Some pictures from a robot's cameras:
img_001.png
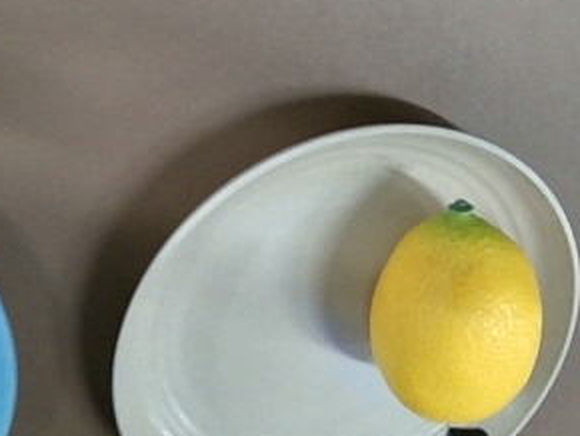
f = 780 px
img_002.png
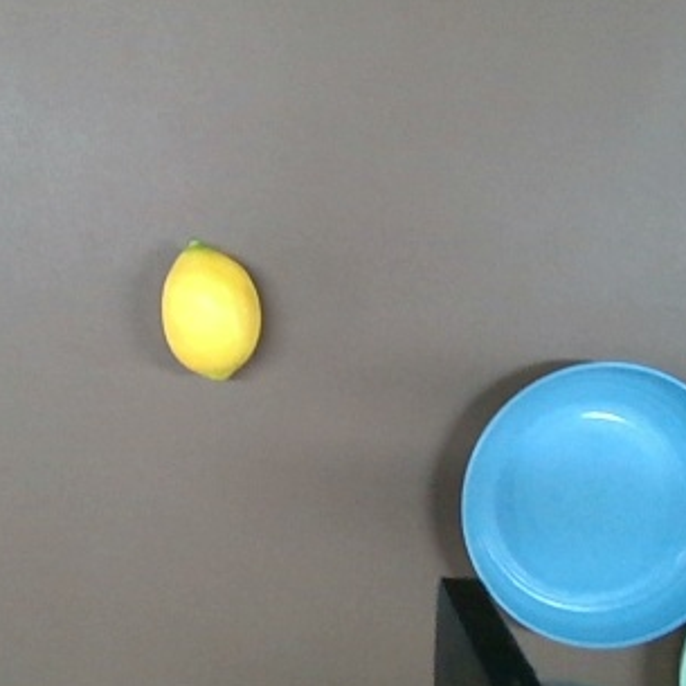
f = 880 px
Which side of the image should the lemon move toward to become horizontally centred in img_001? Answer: left
